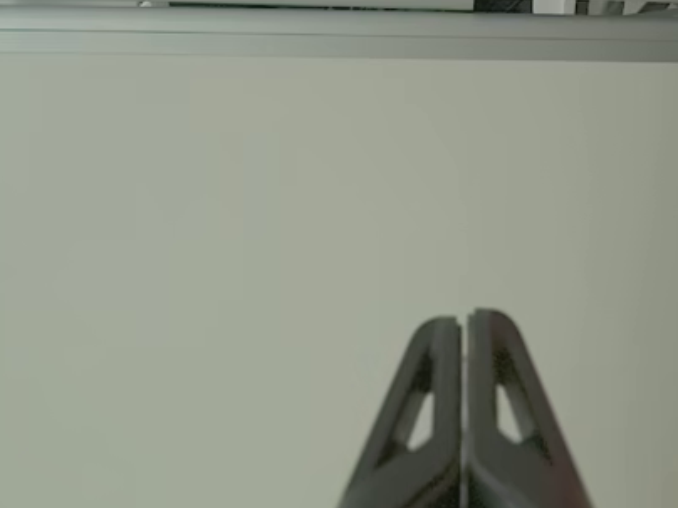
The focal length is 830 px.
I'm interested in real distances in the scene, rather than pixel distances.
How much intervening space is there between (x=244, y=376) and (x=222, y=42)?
1.079ft

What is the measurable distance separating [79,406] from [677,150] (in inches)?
25.17

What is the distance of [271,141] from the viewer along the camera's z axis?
0.737 metres

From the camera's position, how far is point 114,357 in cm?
85.5

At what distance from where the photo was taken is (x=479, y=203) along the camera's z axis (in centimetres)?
73.4

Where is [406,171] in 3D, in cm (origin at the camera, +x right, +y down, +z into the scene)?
(6.0, -7.2, 73.1)

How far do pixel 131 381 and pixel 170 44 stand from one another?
34.5 cm

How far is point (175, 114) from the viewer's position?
0.739 m

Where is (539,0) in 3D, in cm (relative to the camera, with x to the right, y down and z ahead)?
(16.2, -20.6, 65.9)

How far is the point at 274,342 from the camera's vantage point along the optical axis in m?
0.826

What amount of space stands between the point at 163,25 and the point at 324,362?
0.344 metres

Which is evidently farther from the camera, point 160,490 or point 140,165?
point 160,490

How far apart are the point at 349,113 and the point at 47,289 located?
34.2 cm

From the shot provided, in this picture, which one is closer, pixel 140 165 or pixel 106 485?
pixel 140 165

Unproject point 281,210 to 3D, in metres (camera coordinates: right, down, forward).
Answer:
(-0.051, -0.039, 0.764)

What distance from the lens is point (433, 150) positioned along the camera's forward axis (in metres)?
0.719

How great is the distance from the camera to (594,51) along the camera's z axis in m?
0.666

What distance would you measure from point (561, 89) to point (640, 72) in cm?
6.7

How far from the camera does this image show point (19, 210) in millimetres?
798

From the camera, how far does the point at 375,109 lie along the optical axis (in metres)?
0.711
